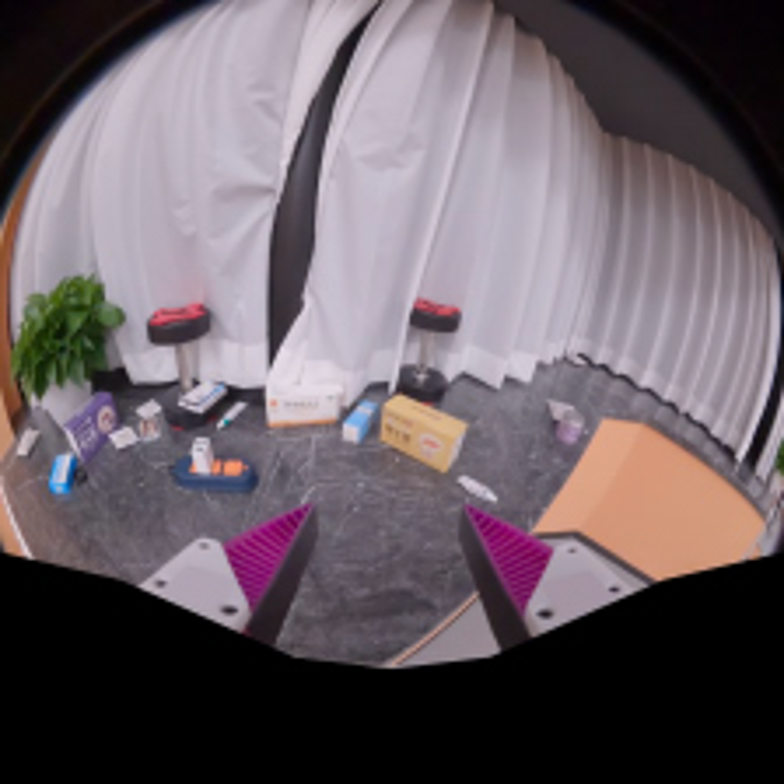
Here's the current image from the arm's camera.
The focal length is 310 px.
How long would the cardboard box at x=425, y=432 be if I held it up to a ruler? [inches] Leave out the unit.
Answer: 7
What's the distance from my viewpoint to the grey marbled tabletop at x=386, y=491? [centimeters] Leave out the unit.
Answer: 57
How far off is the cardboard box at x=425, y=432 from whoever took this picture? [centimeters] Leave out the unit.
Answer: 62
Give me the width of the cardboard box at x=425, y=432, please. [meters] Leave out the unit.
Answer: 0.11
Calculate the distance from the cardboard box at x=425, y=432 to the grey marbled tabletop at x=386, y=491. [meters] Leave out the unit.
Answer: 0.15
